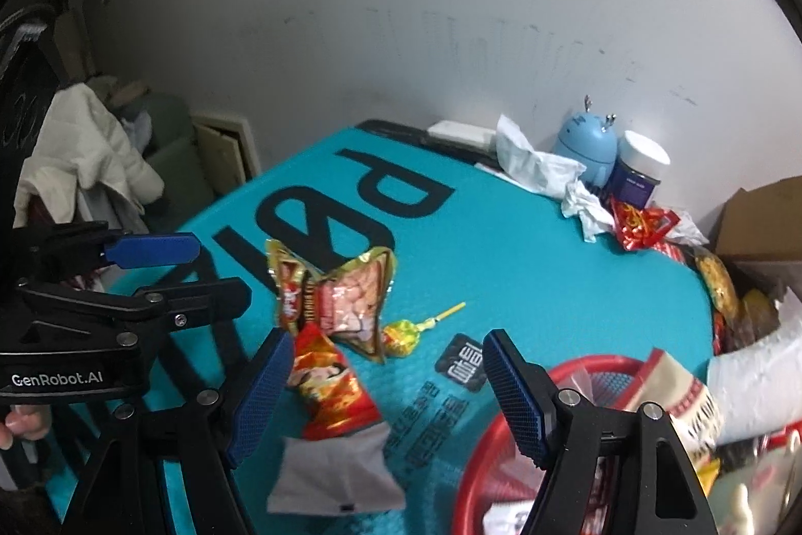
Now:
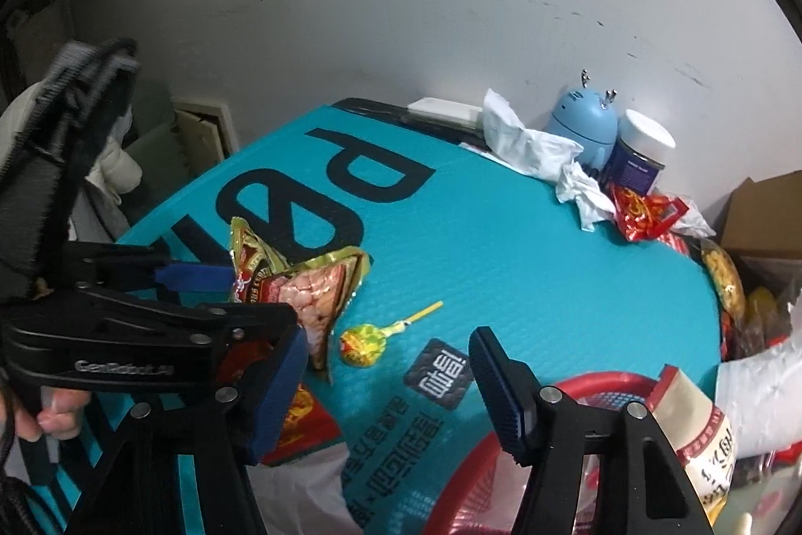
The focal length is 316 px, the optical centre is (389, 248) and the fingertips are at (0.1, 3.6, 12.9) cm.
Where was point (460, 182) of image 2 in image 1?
[477, 200]
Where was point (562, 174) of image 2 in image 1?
[567, 192]
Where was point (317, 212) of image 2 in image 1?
[352, 226]
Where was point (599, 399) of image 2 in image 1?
[599, 380]
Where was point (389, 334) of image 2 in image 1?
[422, 328]
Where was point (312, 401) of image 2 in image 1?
[357, 386]
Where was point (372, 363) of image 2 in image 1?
[408, 353]
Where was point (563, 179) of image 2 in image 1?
[568, 197]
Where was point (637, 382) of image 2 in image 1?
[629, 363]
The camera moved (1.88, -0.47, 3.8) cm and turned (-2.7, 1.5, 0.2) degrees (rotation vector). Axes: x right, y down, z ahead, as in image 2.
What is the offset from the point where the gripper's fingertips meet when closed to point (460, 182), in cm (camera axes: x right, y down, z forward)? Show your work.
In image 1: (477, 200)
Lens distortion: small
Without the rotation = (477, 200) rotated by (2.7, -1.5, -0.2) degrees = (469, 185)
Shift in x = 469 - 460 = 9 px, too small to triangulate
Estimated depth ~ 30.9 cm
Right of the camera ~ 7.2 cm
Down from the camera ~ -6.6 cm
Offset = (right, down, depth) - fingertips = (7.2, -6.6, 30.9) - (0.1, 3.6, 12.9) = (7.1, -10.2, 18.0) cm
If I closed now, would that point be between the fingertips? no
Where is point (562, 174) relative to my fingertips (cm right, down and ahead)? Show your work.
In image 1: (567, 192)
Lens distortion: too large to triangulate
Estimated depth ~ 27.4 cm
Right of the camera ~ 17.3 cm
Down from the camera ~ -7.4 cm
Offset = (right, down, depth) - fingertips = (17.3, -7.4, 27.4) - (0.1, 3.6, 12.9) = (17.2, -11.0, 14.5) cm
If I closed now, would that point be between the fingertips? no
